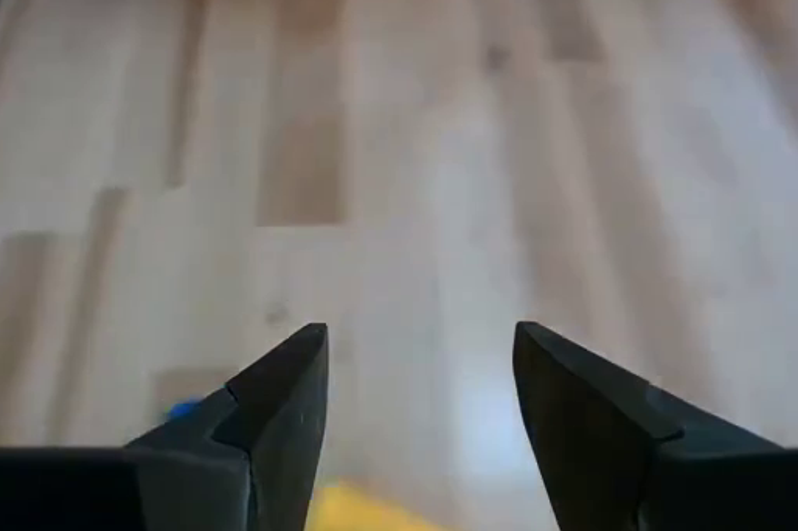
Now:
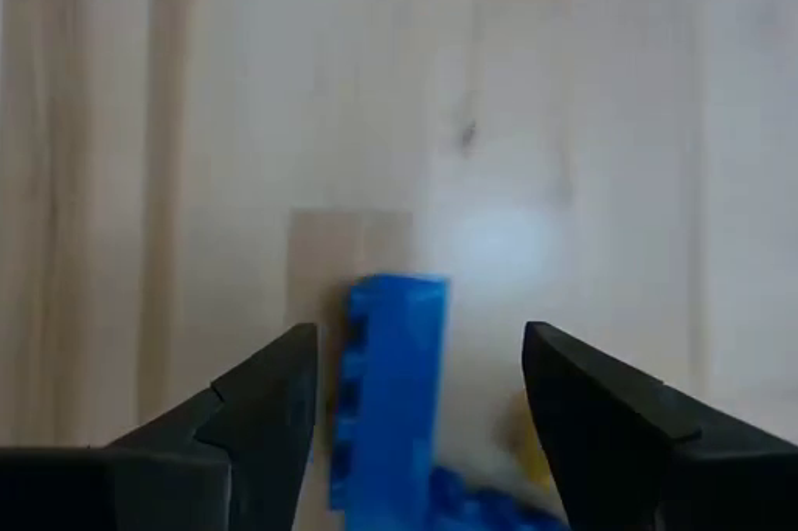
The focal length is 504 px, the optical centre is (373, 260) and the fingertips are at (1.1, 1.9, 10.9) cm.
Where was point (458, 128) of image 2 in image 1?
[270, 312]
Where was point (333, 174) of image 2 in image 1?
[188, 343]
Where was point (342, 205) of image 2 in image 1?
[193, 362]
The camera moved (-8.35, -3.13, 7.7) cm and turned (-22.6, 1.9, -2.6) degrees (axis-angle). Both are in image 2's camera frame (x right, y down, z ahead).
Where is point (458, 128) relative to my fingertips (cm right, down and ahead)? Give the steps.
Same point in image 1: (270, 312)
Lens distortion: small
Corrected for the turn = (270, 312) rotated by (22.6, -1.9, 2.6) degrees = (250, 103)
Parallax in x = 250 - 458 = -208 px
Pixels from centre = 250 - 373 = -123 px
Depth = (focal length · move right - pixels from centre · move ahead) / parallax = (504 · (-8.35) - (-123) · 7.7) / (-208) = (-4208.4 - (-947.1)) / (-208) = -3261.3 / (-208) = 15.7 cm
Right of the camera = (x - centre x) · depth / focal length = (458 - 373) · 15.7 / 504 = 2.6 cm
Down from the camera = (y - centre y) · depth / focal length = (128 - 260) · 15.7 / 504 = -4.1 cm
From the fingertips = (right, down, depth) - fingertips = (2.6, -4.1, 15.7) - (1.1, 1.9, 10.9) = (1.5, -6.0, 4.8) cm
If I closed now, would that point be between the fingertips? no
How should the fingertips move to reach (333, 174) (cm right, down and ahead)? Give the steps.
Same point in image 1: (188, 343)
Lens distortion: small
Corrected for the turn = (188, 343) rotated by (22.6, -1.9, 2.6) degrees = (166, 132)
Parallax in x = 166 - 333 = -167 px
Pixels from centre = 166 - 373 = -207 px
Depth = (focal length · move right - pixels from centre · move ahead) / parallax = (504 · (-8.35) - (-207) · 7.7) / (-167) = (-4208.4 - (-1593.9)) / (-167) = -2614.5 / (-167) = 15.7 cm
Right of the camera = (x - centre x) · depth / focal length = (333 - 373) · 15.7 / 504 = -1.2 cm
Down from the camera = (y - centre y) · depth / focal length = (174 - 260) · 15.7 / 504 = -2.7 cm
From the fingertips = (right, down, depth) - fingertips = (-1.2, -2.7, 15.7) - (1.1, 1.9, 10.9) = (-2.3, -4.6, 4.8) cm
If I closed now, would that point be between the fingertips? no
